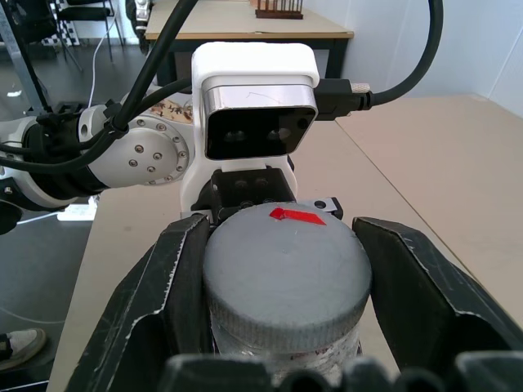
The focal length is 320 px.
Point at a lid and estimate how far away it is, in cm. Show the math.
Pixel: (286, 269)
Endpoints: (204, 277), (370, 277)
Span in the image = 370 − 204 = 166 px
Real span ≈ 4.3 cm
Distance = focal length × real span ÷ span in the image = 320 × 4.3 ÷ 166 = 8.3 cm
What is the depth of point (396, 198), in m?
0.438
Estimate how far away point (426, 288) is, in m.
0.064
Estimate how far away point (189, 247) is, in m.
0.080
